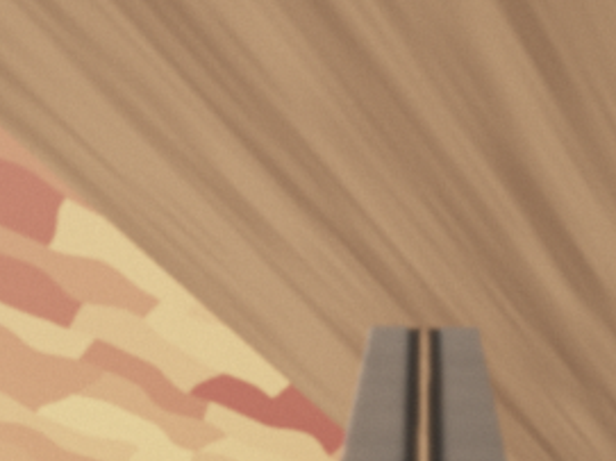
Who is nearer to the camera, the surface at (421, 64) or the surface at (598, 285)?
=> the surface at (421, 64)
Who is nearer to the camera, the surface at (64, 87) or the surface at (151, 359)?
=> the surface at (64, 87)
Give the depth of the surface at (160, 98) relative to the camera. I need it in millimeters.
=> 155mm
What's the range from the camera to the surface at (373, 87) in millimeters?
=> 147mm
